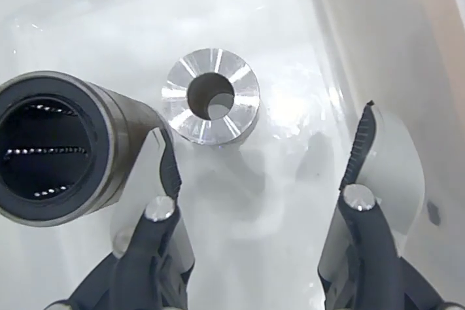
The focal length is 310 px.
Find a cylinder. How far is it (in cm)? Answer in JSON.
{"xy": [53, 144], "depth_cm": 12.6}
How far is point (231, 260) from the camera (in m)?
0.168
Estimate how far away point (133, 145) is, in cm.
11.2
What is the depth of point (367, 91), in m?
0.153
